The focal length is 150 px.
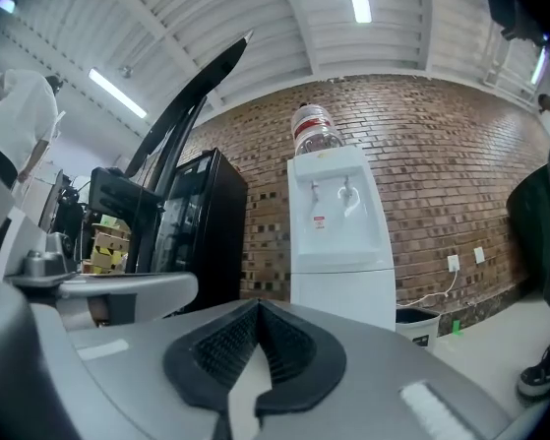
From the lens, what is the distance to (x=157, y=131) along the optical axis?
1.749 feet

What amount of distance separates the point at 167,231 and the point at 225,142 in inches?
46.58

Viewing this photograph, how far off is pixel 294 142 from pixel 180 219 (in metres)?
0.70

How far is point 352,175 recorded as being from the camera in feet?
1.61

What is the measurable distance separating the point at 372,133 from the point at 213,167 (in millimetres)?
1142

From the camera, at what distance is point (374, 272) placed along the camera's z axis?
1.164 feet

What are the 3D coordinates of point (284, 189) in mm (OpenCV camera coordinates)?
(67, -206, 995)

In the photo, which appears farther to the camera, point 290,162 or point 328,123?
point 328,123

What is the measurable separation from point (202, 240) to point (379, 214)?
65.6 centimetres

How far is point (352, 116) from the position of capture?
1049 millimetres

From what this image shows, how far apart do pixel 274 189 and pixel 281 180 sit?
8.4 centimetres

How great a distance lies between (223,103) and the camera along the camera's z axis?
1855mm

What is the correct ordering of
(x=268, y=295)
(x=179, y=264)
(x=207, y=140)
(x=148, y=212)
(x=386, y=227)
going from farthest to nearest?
1. (x=207, y=140)
2. (x=268, y=295)
3. (x=179, y=264)
4. (x=148, y=212)
5. (x=386, y=227)

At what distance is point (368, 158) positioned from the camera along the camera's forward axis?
889 mm

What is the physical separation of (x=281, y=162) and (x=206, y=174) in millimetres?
596

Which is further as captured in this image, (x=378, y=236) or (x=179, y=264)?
(x=179, y=264)

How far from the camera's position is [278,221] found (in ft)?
3.04

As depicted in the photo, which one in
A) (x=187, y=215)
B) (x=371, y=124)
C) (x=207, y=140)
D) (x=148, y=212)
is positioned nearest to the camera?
(x=148, y=212)

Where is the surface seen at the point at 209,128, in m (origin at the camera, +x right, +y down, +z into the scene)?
(-0.842, -1.224, 1.685)

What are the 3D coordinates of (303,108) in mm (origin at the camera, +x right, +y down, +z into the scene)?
(170, -623, 732)

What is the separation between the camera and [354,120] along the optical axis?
103.0cm

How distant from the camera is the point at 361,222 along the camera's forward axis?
0.43 m

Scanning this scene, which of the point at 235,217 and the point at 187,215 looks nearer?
the point at 187,215
